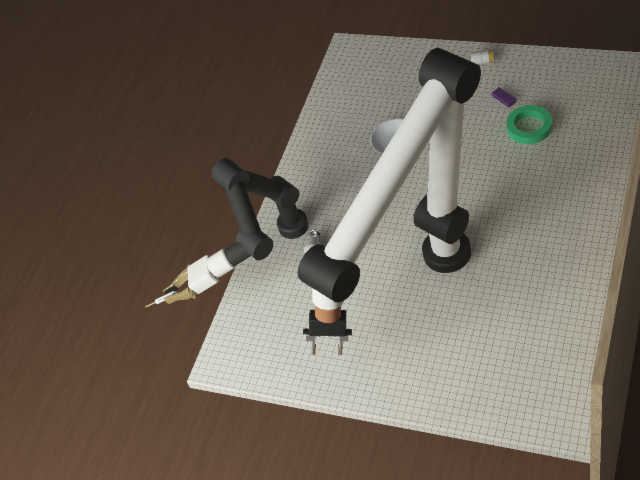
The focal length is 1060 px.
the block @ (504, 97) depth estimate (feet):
9.0
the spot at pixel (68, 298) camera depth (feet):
11.8
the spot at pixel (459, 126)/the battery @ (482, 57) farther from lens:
battery @ (482, 57)
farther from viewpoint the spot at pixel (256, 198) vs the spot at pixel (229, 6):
spot at pixel (229, 6)
